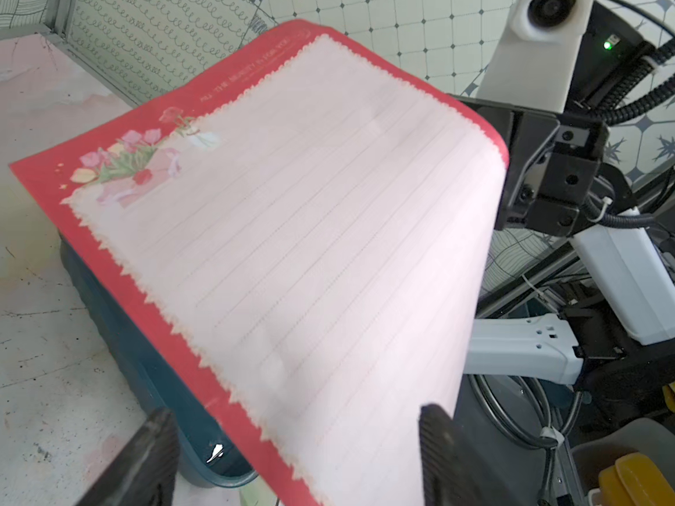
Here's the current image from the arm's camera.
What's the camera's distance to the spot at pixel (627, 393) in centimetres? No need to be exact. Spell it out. Forty-eight centimetres
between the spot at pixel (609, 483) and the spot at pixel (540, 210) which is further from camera The spot at pixel (609, 483)
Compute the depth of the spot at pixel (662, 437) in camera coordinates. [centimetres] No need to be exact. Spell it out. One hundred twenty-three centimetres
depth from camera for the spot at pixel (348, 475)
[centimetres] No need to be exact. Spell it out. Thirteen centimetres
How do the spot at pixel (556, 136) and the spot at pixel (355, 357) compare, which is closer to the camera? The spot at pixel (355, 357)
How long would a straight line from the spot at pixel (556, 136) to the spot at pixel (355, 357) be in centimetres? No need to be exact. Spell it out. Nineteen centimetres
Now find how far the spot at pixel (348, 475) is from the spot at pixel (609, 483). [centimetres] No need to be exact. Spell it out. One hundred thirty-two centimetres
